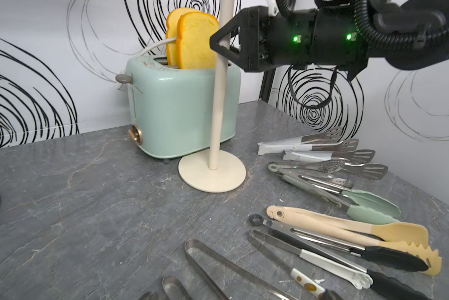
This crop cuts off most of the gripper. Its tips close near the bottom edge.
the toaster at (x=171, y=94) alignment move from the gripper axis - Left: 11.4 centimeters, up: 3.0 centimeters.
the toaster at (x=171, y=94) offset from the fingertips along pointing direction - 33.2 centimeters.
